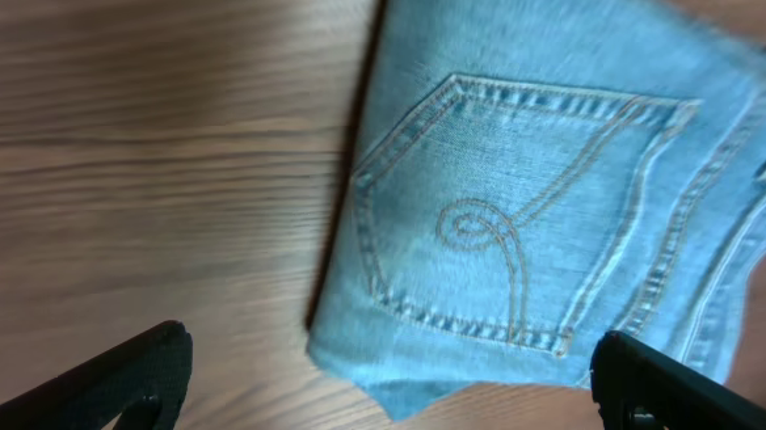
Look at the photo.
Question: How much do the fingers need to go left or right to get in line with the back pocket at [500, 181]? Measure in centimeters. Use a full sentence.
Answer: I need to move sideways to line up with the back pocket at [500, 181], and the move is 4.6 centimeters right.

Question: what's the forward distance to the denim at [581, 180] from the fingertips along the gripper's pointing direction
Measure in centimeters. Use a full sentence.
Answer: Ignoring sideways offset, the denim at [581, 180] is ahead of the fingertips along the tool axis by 10.8 centimeters.

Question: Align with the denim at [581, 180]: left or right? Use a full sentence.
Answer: The denim at [581, 180] lies to the gripper's right.

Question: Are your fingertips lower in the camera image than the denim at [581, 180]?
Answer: Yes.

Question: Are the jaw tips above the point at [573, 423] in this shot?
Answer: Yes.

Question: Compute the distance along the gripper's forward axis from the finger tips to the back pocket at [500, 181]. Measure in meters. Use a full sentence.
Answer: The approach-axis offset between the TCP and the back pocket at [500, 181] is 0.098 meters.

